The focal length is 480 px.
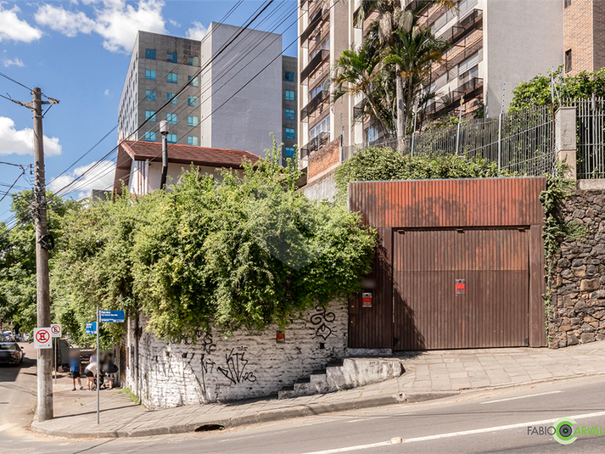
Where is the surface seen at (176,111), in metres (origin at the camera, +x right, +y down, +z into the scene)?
(-15.43, -14.07, 58.66)

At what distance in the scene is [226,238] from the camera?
37.5 ft

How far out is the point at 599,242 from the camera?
40.4 ft

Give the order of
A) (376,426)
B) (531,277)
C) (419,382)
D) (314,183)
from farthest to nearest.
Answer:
(314,183)
(531,277)
(419,382)
(376,426)

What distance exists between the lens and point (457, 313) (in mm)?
12579

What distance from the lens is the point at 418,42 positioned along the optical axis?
60.8 ft

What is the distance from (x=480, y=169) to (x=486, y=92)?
29.5 feet

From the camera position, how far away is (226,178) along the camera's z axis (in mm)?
13682

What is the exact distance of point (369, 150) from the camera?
53.0 ft

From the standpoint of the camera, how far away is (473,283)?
41.3ft

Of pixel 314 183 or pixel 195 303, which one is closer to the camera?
pixel 195 303

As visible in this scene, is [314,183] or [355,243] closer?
[355,243]

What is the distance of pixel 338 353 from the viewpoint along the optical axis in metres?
12.6

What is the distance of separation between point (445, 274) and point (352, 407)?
458 cm

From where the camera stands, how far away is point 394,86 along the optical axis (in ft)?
67.6

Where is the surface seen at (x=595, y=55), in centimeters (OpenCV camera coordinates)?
(1354, -793, 2245)

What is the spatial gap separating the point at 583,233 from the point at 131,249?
40.0 feet

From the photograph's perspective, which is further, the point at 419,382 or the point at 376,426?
the point at 419,382

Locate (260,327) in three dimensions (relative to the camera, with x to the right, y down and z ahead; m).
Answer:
(-1.01, 2.45, 11.67)

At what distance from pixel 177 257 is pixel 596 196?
1068 cm

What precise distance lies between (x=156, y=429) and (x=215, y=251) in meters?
4.12

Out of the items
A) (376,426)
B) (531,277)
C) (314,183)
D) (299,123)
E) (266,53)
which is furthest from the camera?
(266,53)

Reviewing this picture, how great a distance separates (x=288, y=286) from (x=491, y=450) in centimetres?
680
